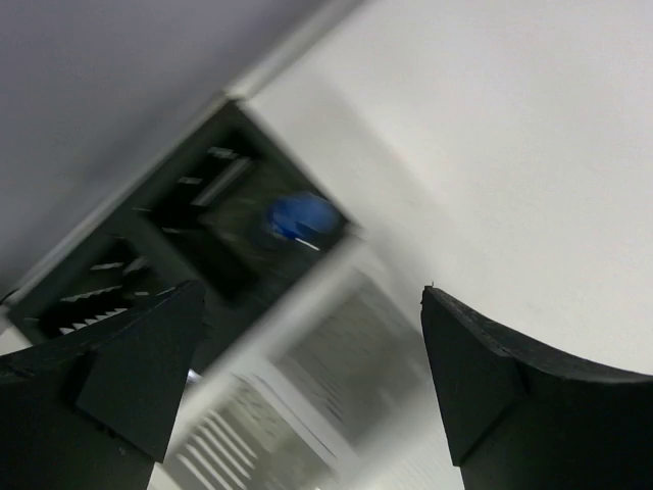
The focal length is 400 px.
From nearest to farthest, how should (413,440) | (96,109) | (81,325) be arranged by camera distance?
(413,440) < (81,325) < (96,109)

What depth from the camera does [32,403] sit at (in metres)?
0.065

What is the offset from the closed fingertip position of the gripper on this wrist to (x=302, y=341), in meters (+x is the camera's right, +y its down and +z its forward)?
(-0.008, 0.039, 0.090)

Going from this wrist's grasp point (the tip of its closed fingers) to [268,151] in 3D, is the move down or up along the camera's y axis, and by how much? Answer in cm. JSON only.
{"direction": "up", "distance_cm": 7.2}

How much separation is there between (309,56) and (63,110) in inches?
7.94

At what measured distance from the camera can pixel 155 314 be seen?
0.110 metres

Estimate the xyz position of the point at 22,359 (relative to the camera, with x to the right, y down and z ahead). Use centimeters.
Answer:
(-5.8, 2.1, 7.5)

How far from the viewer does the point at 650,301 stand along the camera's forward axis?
357 millimetres

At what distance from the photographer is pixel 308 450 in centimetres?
23.4

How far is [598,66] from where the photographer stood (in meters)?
0.354

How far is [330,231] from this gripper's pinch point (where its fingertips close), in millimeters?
86

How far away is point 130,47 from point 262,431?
0.306m

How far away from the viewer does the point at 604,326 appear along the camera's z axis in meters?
0.358

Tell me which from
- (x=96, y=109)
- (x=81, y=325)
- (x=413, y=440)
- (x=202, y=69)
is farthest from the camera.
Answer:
(x=202, y=69)

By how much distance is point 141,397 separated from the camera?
102mm

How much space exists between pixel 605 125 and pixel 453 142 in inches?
5.41

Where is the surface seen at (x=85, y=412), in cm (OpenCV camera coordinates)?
(-4.8, 3.3, 7.9)

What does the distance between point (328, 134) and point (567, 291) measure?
0.258 m

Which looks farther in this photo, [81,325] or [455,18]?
[455,18]

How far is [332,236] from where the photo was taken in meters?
0.231

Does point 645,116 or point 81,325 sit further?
point 645,116

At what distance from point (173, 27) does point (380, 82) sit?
17.3cm

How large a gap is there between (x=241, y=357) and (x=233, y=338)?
0.040ft

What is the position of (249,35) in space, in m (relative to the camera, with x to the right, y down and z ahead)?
(-0.069, -0.192, 0.358)

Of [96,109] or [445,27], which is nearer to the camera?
[96,109]

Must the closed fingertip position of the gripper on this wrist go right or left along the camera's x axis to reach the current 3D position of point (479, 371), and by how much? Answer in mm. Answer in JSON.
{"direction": "right", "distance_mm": 41}

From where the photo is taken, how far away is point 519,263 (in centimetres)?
35.8
